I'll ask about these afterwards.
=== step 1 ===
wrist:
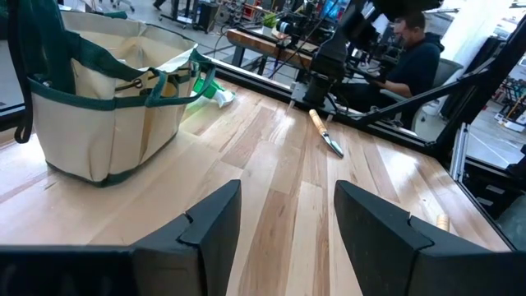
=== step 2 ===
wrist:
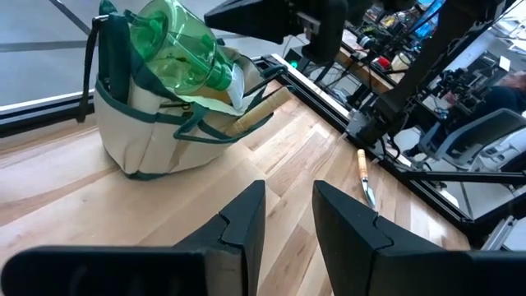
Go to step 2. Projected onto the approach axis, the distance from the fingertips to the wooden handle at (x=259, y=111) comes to 8.1 inches.
